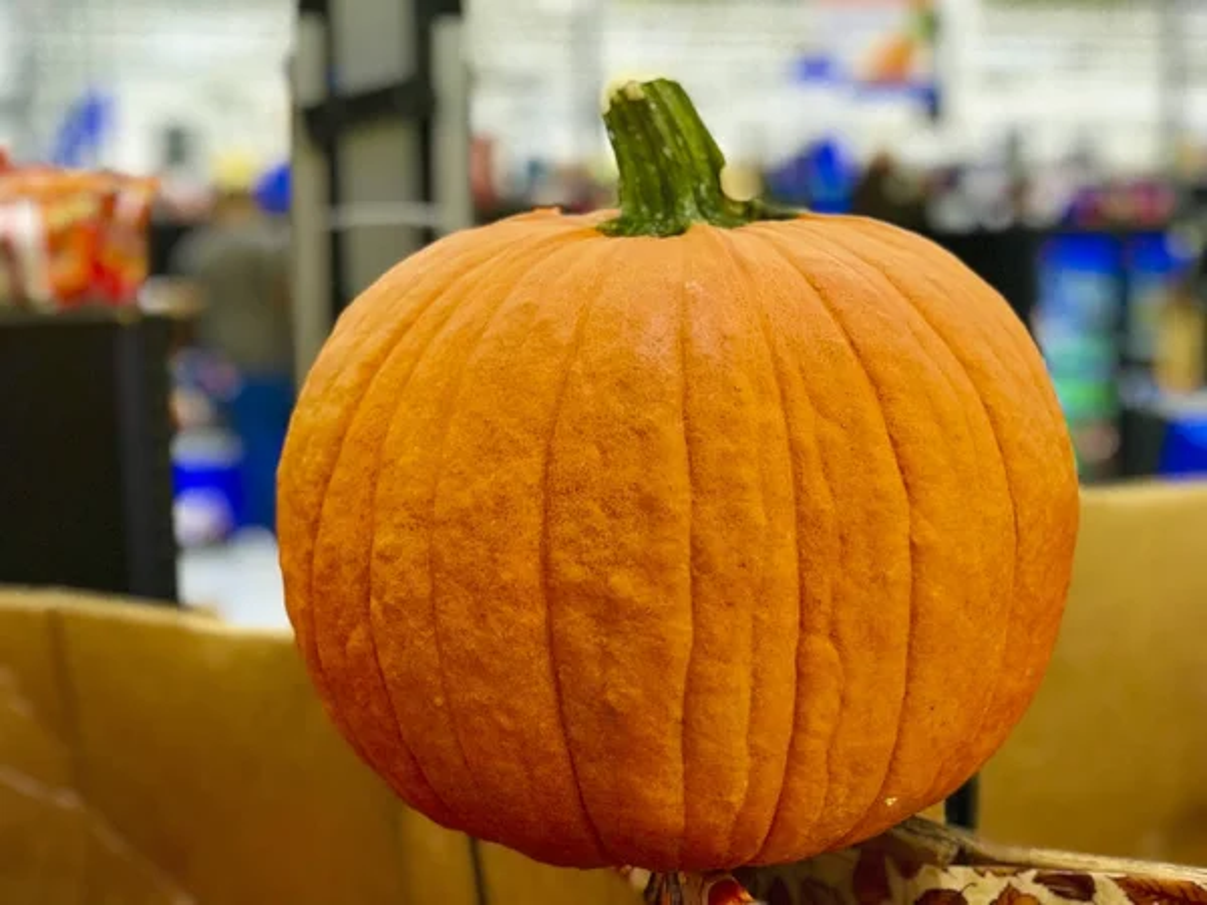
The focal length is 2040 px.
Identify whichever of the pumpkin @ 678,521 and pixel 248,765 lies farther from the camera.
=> pixel 248,765
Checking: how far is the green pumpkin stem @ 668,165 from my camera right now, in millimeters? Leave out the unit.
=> 776
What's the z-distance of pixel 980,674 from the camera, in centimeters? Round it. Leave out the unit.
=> 76
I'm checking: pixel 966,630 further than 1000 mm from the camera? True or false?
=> false
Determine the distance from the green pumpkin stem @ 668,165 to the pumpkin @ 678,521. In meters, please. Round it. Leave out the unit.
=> 0.14
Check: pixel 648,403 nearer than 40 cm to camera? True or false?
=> false
